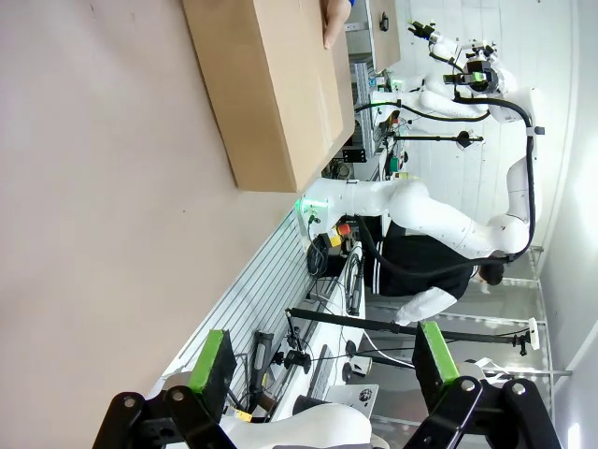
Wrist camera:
The depth of the box at (272,94) is 39 centimeters.
From the viewpoint of this photo, the spot at (466,386) is 8 centimeters away.
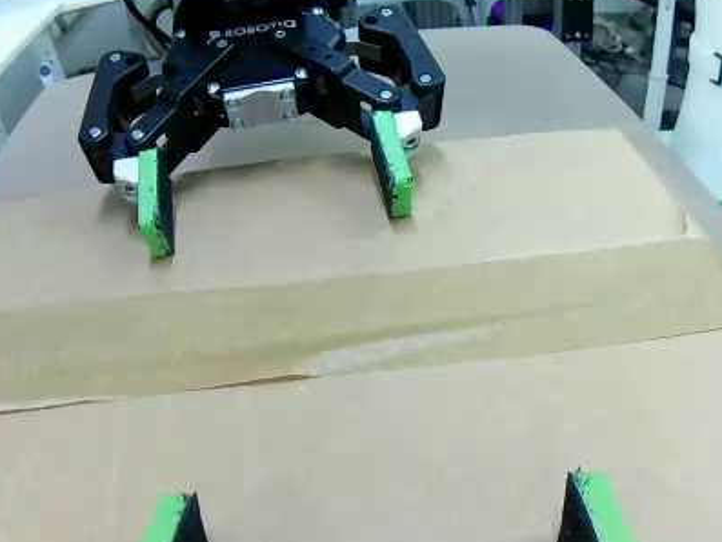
The depth of the taped box at (350,419) is 17 centimeters.
From the viewpoint of this photo, the spot at (255,406) is 18 centimeters away.
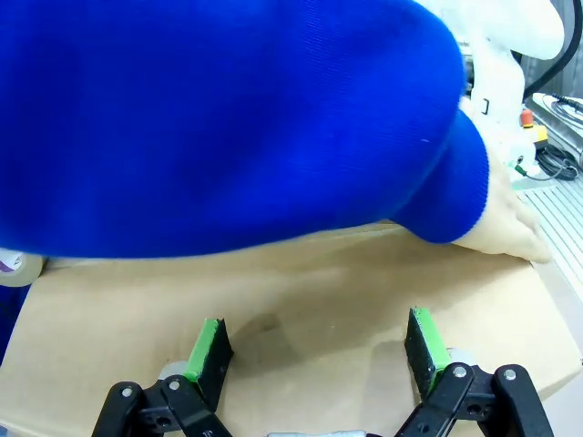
The depth of the spot at (491,124) is 56 centimeters.
From the viewpoint of this photo, the spot at (517,14) is 38 centimeters away.
